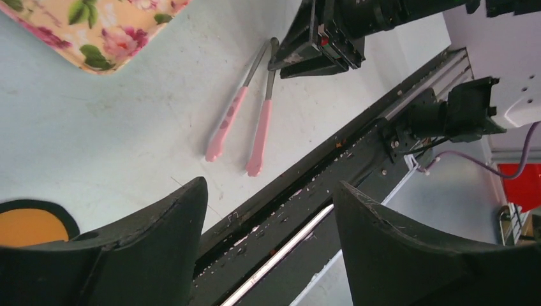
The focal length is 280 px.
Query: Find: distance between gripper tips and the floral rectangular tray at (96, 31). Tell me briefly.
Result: My estimate: 238 mm.
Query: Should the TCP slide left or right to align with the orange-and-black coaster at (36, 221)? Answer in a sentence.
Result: It's left for the orange-and-black coaster at (36, 221).
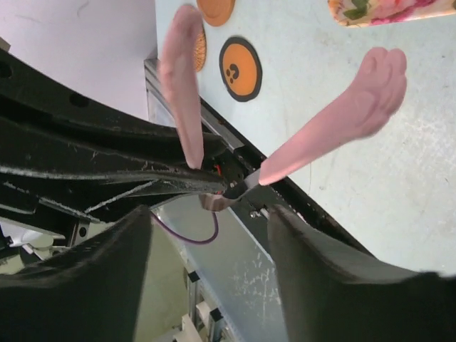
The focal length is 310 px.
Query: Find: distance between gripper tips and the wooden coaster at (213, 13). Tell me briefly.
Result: My estimate: 341 mm.
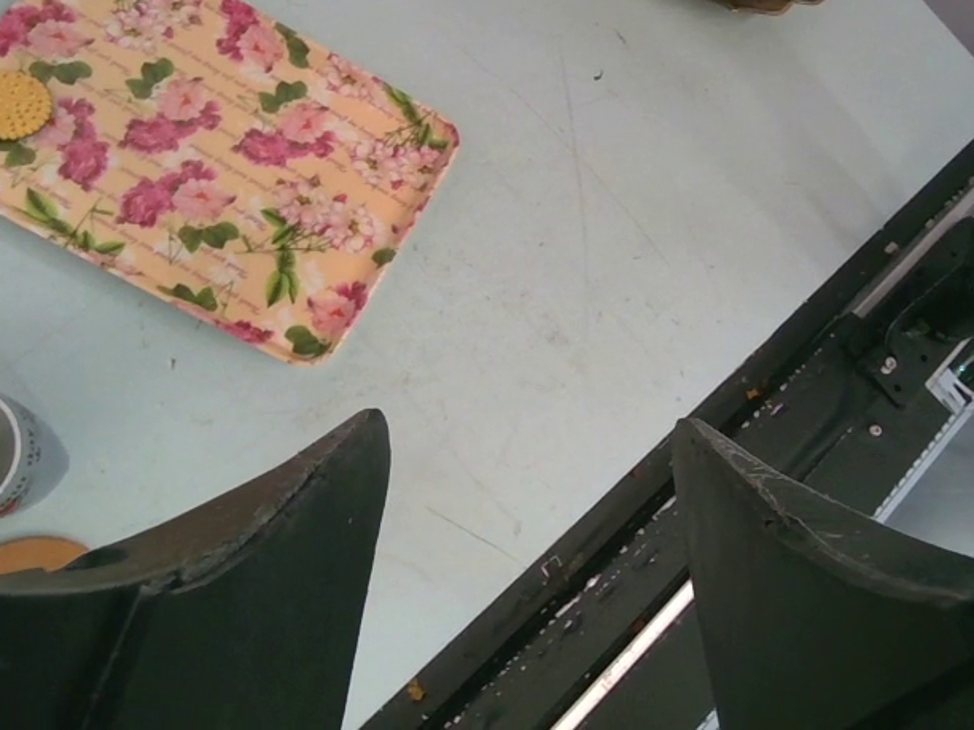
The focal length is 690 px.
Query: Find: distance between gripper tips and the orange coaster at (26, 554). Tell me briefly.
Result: My estimate: 379 mm.
